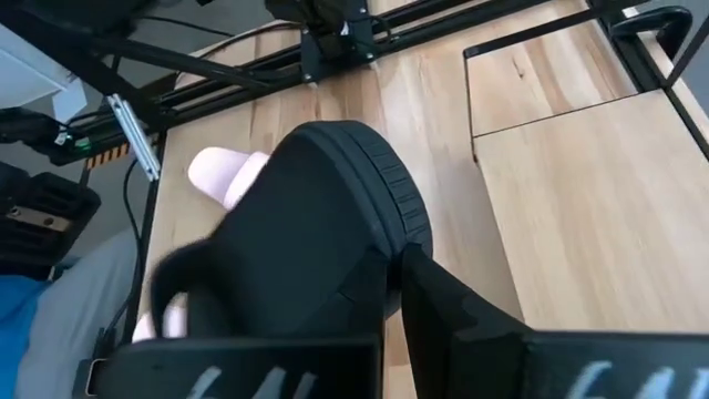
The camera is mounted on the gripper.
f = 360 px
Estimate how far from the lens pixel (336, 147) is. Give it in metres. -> 0.125 metres
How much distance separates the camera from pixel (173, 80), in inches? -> 28.7 inches
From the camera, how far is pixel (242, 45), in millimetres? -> 717 millimetres
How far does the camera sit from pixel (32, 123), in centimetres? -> 66.5 centimetres
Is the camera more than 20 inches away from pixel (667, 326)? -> No
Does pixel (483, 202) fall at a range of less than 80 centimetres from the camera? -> Yes
